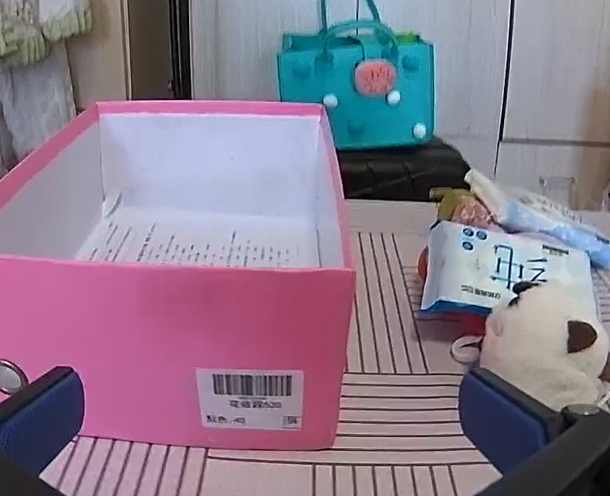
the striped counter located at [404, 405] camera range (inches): 13
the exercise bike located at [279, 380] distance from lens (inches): no exercise bike in view
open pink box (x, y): [149, 310]
